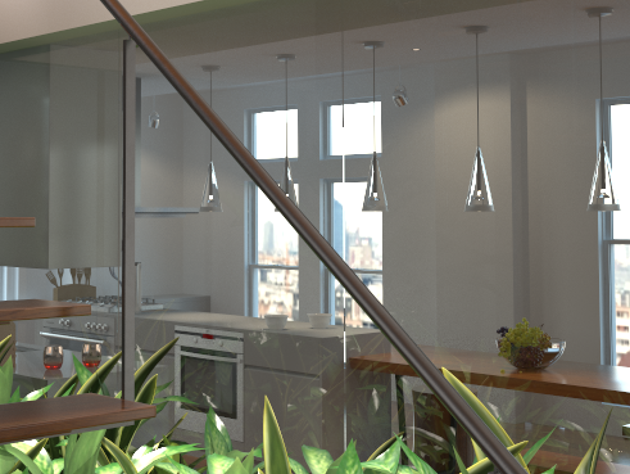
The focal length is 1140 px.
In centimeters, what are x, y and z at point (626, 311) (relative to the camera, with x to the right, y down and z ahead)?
(79, 19, 301)

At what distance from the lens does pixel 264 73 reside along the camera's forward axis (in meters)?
3.90

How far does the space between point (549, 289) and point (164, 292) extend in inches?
65.0

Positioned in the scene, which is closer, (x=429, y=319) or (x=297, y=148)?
(x=429, y=319)

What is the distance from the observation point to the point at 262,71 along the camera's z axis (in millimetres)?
3913

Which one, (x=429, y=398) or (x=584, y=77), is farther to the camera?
(x=429, y=398)

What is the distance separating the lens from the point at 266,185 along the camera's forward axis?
5.98 feet

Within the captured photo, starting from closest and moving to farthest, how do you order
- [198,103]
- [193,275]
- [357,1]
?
[198,103] < [357,1] < [193,275]

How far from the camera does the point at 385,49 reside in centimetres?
353

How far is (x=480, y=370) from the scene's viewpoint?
131 inches

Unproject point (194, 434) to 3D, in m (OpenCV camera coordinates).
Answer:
(-0.44, 0.72, 4.19)

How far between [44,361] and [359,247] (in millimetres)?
1869

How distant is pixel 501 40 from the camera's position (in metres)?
3.25

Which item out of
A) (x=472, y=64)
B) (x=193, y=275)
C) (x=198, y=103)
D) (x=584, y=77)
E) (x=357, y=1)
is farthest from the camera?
(x=193, y=275)

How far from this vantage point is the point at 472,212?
10.9 feet

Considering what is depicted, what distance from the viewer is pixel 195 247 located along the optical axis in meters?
4.17

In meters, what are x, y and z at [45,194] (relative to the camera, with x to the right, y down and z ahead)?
(-1.17, -0.18, 4.85)

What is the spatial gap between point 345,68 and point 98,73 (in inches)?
53.6

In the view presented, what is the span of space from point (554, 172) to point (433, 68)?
1.69 ft

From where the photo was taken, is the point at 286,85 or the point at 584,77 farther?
the point at 286,85

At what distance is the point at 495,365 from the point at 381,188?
648 millimetres

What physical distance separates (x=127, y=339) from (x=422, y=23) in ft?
5.63

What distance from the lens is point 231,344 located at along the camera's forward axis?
4.04 m
